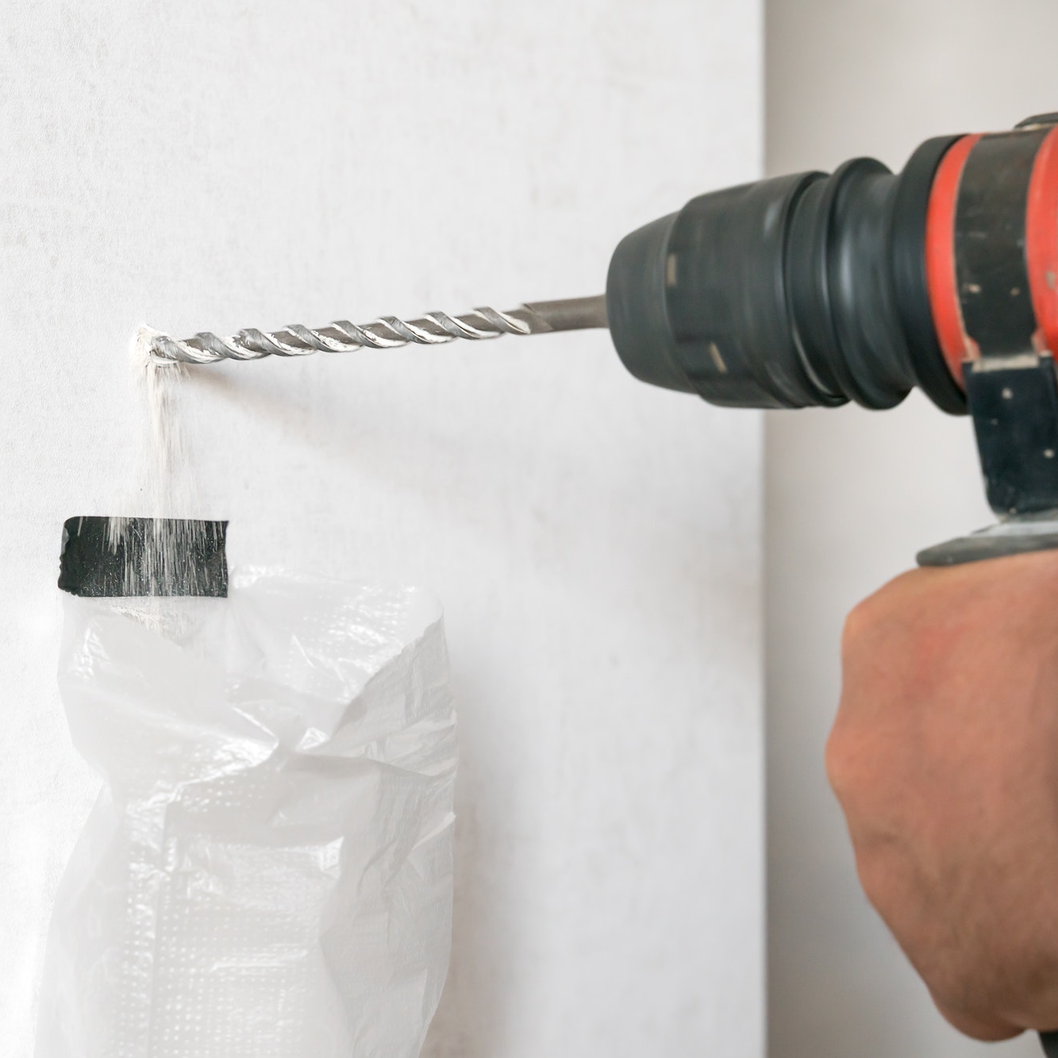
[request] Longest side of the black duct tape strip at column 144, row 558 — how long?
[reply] 5 centimeters
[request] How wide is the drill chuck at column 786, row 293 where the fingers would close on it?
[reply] 5 centimeters
